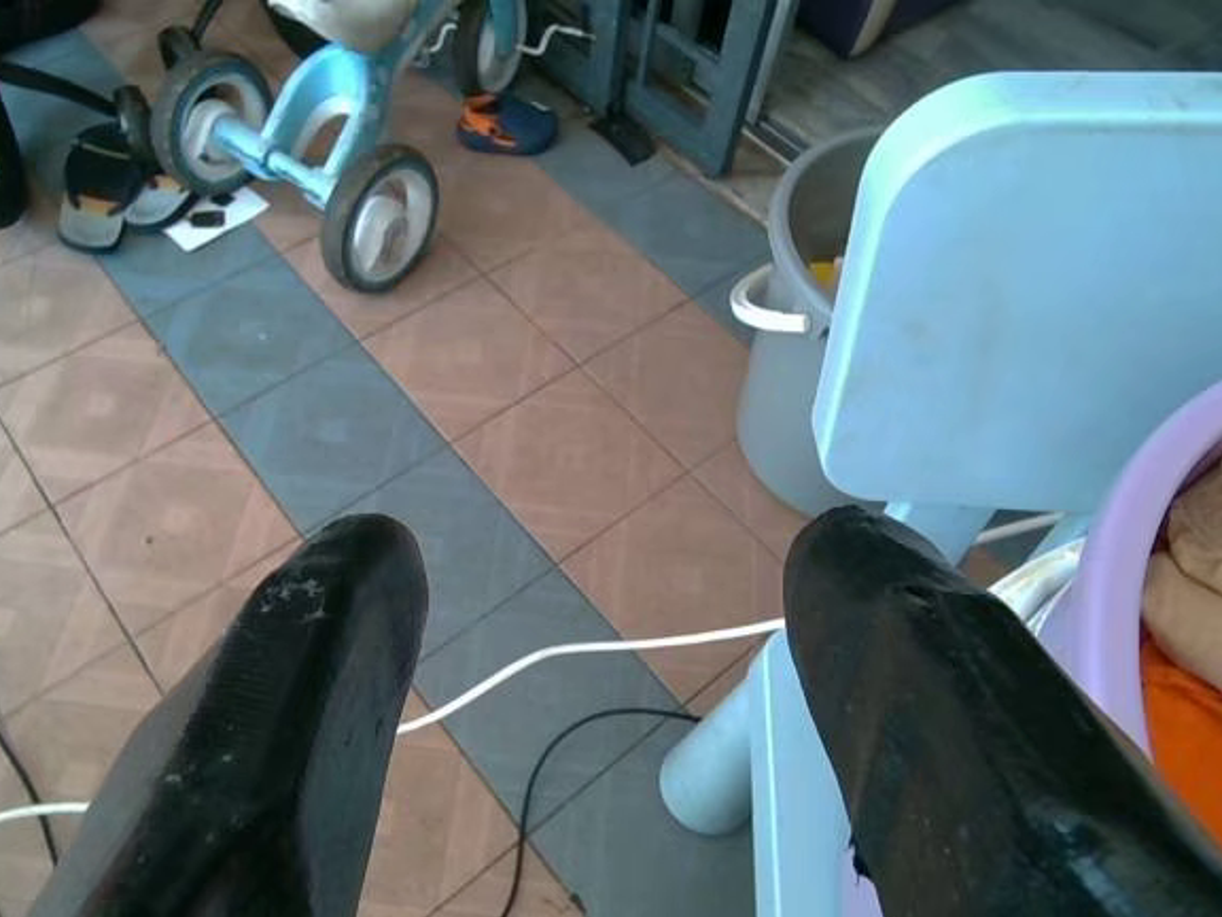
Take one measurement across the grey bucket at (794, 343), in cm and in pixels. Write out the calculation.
Real span ≈ 36.2 cm
Opposite edges: (783, 500), (809, 150)
Span in pixels = √((809 - 783)² + (500 - 150)²) = 351 px
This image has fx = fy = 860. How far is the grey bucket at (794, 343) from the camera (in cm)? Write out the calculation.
Depth = focal length · real span / span in pixels = 860 · 36.2 / 351 = 88.7 cm
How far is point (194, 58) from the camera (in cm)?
106.0
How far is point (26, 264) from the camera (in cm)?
111.1
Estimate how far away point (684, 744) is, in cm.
79.1
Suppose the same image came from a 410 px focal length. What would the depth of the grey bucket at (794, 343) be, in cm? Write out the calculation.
Depth = focal length · real span / span in pixels = 410 · 36.2 / 351 = 42.3 cm
